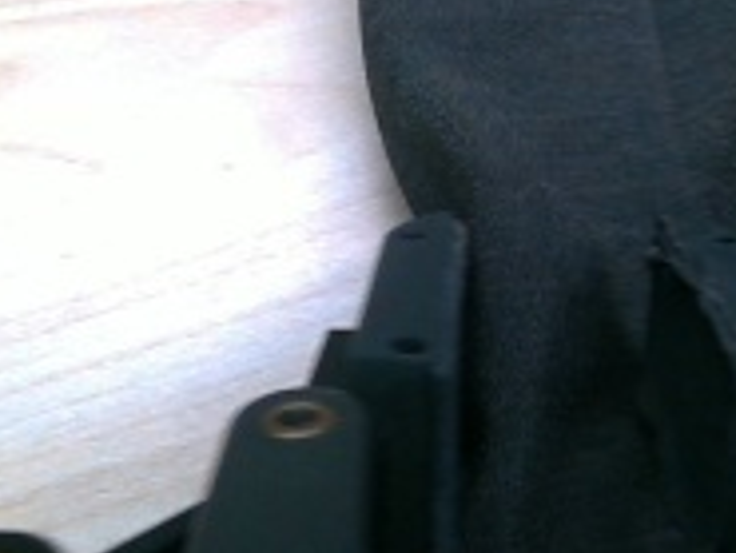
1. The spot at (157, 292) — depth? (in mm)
122mm
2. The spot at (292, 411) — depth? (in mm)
72mm
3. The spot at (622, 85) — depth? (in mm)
115mm
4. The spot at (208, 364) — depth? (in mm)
117mm
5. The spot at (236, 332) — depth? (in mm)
119mm
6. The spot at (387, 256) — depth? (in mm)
91mm
